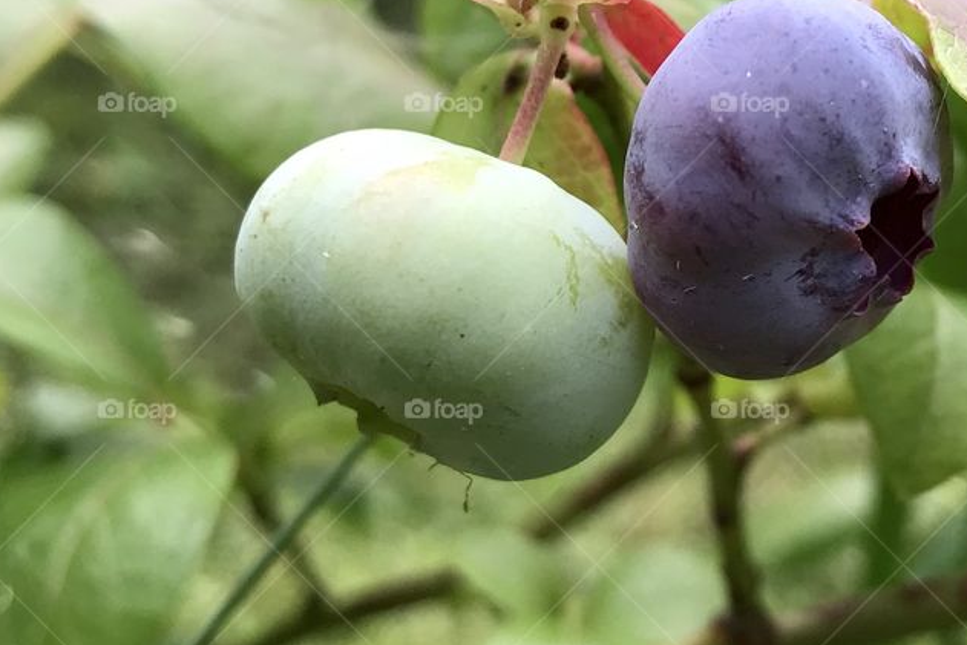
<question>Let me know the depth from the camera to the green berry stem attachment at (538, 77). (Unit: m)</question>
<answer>0.073 m</answer>
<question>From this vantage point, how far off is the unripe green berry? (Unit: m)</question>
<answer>0.065 m</answer>
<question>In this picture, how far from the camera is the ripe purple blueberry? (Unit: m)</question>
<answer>0.065 m</answer>
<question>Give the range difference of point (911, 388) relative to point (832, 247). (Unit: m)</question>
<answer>0.020 m</answer>
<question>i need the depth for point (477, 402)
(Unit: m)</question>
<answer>0.066 m</answer>
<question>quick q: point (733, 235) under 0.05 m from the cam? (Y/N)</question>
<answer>N</answer>
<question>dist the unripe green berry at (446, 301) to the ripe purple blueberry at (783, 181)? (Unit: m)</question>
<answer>0.012 m</answer>
